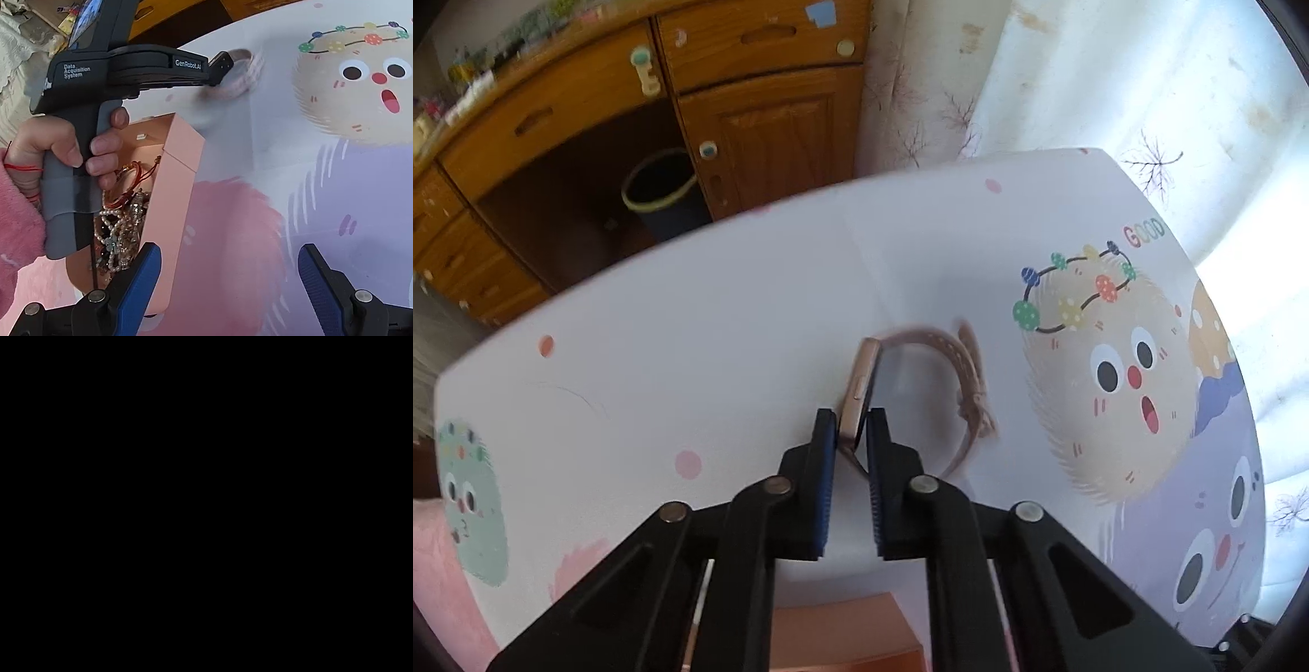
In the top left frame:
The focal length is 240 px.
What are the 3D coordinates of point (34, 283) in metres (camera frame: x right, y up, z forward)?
(-0.360, -0.222, 0.364)

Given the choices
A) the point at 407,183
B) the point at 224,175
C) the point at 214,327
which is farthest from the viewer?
the point at 224,175

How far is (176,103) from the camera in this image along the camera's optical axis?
0.972 ft

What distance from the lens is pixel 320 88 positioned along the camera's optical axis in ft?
0.65

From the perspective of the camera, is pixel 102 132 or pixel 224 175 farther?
pixel 224 175

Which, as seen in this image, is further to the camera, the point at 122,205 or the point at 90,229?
the point at 122,205

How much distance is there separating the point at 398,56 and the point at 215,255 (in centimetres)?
25.7

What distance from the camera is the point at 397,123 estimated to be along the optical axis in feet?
0.48

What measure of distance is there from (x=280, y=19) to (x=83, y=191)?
29.9 cm

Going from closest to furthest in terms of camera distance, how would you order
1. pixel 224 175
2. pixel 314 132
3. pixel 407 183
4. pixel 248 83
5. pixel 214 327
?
pixel 407 183
pixel 214 327
pixel 314 132
pixel 224 175
pixel 248 83

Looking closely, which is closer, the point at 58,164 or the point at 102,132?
the point at 58,164

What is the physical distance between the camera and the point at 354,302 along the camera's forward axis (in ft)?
0.20

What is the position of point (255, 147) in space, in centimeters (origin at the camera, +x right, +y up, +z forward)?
(4.2, 1.8, 20.9)

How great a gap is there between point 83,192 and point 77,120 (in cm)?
4.8

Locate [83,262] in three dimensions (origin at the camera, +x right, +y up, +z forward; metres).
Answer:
(-0.144, -0.104, 0.242)

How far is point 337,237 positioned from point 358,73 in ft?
0.49

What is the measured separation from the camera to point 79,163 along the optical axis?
14.2 cm

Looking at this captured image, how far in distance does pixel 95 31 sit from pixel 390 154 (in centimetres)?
21.4

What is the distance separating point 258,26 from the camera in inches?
11.13

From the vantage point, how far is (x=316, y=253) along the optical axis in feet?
0.30

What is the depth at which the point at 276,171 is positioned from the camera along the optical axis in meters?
0.19

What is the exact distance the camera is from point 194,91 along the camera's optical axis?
286mm

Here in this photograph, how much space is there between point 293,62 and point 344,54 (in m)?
0.05
